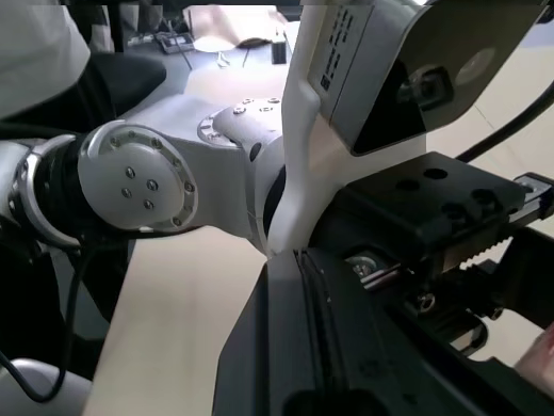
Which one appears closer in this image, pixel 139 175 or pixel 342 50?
pixel 342 50

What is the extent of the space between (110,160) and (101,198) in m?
0.024

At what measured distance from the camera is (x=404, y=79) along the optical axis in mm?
90

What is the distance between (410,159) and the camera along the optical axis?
0.447ft

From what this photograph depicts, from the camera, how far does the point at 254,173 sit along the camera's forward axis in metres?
0.169

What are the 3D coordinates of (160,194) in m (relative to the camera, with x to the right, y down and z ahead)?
(-0.057, -0.006, 0.204)

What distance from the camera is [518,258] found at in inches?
5.07

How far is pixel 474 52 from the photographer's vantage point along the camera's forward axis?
98 millimetres

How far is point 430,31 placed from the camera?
82mm

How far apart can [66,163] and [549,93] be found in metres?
0.217

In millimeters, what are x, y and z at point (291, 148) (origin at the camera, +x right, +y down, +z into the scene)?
(4, -16, 116)

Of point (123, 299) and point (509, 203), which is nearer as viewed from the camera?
point (509, 203)

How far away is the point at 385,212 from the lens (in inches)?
4.38

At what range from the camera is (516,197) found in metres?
0.119

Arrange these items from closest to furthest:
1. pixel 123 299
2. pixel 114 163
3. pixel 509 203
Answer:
1. pixel 509 203
2. pixel 114 163
3. pixel 123 299

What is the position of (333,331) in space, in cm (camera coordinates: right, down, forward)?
(0.9, 2.0, 6.6)

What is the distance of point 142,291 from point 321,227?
23.8 cm

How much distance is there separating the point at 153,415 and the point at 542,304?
0.732ft

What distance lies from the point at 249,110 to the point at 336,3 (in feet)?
0.339

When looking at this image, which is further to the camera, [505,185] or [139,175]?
[139,175]

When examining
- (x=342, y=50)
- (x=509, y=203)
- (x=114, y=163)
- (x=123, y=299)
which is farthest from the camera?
(x=123, y=299)

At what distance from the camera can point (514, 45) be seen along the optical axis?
0.105m

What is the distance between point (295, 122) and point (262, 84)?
56.6 centimetres
